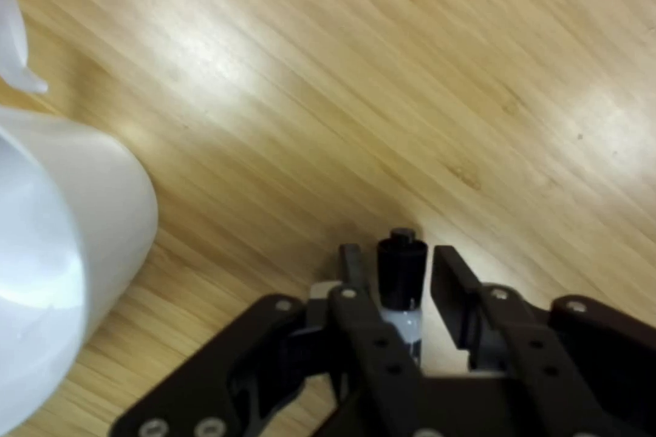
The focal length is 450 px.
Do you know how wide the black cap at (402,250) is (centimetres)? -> 1.7 cm
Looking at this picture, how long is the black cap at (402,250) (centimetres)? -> 3.0 cm
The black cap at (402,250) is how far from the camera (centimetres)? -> 15.9 cm
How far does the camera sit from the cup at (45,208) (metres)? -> 0.153 m
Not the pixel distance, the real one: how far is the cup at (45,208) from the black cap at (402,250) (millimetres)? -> 125 mm
